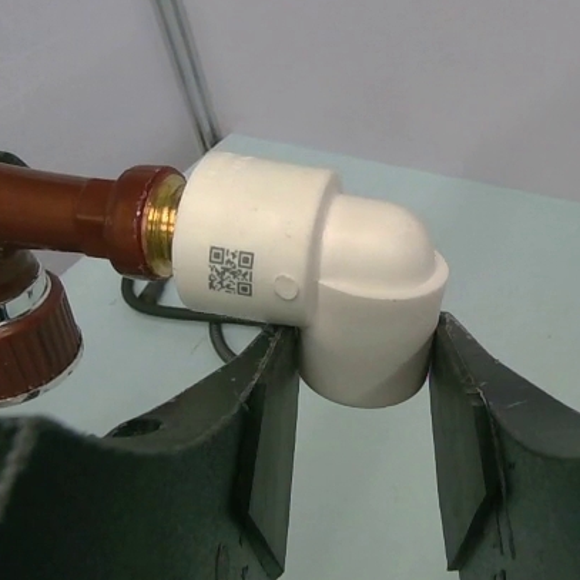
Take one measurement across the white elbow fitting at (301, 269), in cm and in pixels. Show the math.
True size ≈ 6.2 cm
Opposite edges: (180, 205), (430, 338)
Apparent size = √((430 − 180)² + (338 − 205)²) = 283 px
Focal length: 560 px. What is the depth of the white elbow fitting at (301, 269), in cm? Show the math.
Depth = focal length × true size ÷ apparent size = 560 × 6.2 ÷ 283 = 12.3 cm
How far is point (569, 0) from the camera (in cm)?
56.6
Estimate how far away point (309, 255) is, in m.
0.114
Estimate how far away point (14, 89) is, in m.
0.645
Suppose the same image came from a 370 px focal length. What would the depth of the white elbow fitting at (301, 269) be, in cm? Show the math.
Depth = focal length × true size ÷ apparent size = 370 × 6.2 ÷ 283 = 8.1 cm
